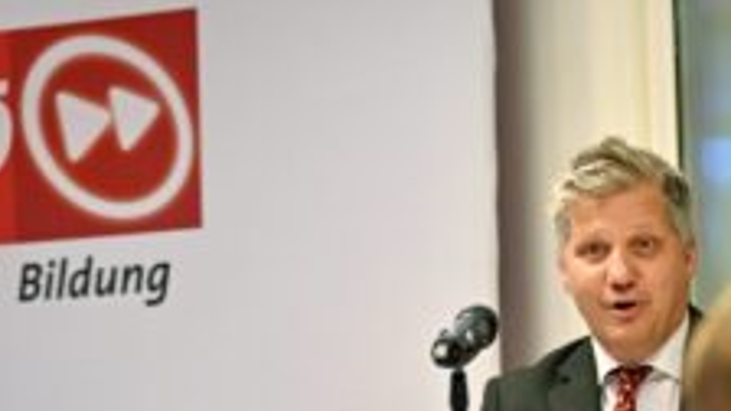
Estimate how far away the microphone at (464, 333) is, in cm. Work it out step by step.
Edge pixels: (494, 308), (436, 366)
True size parallel to the image plane ≈ 9.2 cm
Size in the image = √((494 - 436)² + (366 - 308)²) = 82 px
Focal length ≈ 2910 px
Depth = focal length × true size / size in the image = 2910 × 9.2 / 82 = 326.5 cm
